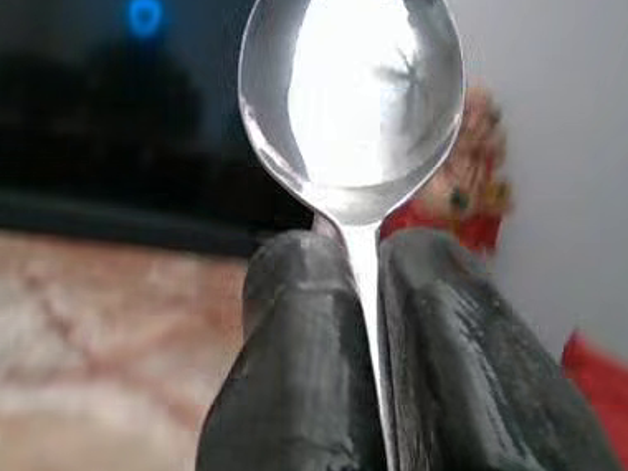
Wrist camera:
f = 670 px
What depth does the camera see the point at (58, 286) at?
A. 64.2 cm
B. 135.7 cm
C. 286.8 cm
A
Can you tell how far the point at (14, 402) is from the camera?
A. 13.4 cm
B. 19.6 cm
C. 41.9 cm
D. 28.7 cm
C
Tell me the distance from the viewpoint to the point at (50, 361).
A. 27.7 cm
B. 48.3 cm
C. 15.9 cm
B
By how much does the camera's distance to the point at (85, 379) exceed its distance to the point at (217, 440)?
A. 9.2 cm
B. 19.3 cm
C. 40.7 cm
C
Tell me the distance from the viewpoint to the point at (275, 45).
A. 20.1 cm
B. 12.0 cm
B
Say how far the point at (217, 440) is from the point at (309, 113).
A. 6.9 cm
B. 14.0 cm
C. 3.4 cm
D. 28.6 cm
A
